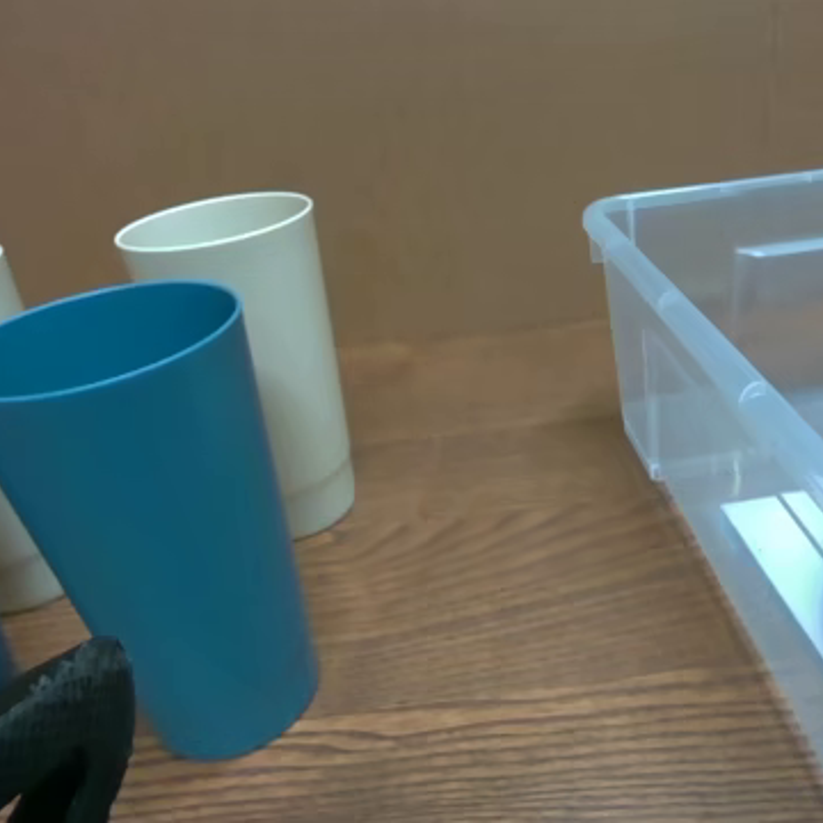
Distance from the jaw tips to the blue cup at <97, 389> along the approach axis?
11.0 centimetres

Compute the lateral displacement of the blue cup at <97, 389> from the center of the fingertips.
10.9 centimetres left

